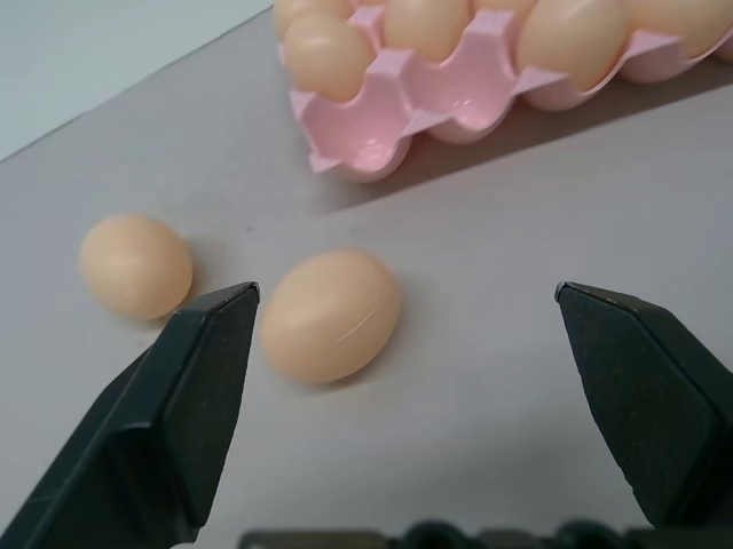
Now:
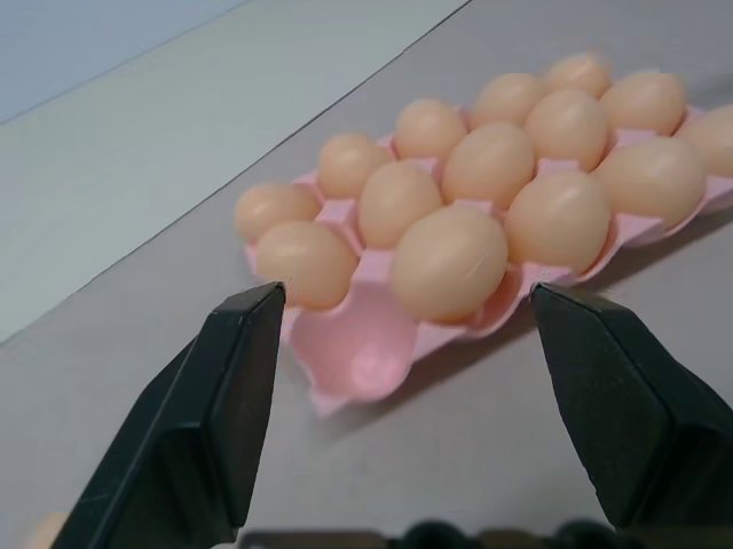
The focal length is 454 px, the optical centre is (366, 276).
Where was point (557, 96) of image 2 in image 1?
out of view
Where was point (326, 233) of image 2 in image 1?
[352, 32]
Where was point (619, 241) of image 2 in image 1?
[627, 55]
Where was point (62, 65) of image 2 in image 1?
out of view
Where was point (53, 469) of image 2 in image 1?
[110, 211]
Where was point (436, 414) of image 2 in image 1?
[421, 200]
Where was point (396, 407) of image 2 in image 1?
[389, 193]
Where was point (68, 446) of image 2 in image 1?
[122, 197]
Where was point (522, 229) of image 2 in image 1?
[533, 35]
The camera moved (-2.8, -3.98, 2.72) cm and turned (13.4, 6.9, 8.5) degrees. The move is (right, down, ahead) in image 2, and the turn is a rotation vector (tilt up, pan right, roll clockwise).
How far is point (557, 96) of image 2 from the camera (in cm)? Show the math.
Same point in image 1: out of view, so can't triangulate
Depth by eye ≈ 21.5 cm
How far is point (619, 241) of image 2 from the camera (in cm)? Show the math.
Same point in image 1: (627, 55)
Lens distortion: small
With the camera's turn undone = (627, 55) rotated by (-13.4, -6.9, -8.5) degrees = (518, 156)
Parallax in x = 518 - 619 = -101 px
Pixels from centre = 518 - 366 = 152 px
Depth = (focal length × move right - pixels from centre × move ahead) / parallax = (454 × (-2.8) - 152 × 2.72) / (-101) = (-1271.2 - 413.44) / (-101) = -1684.64 / (-101) = 16.7 cm
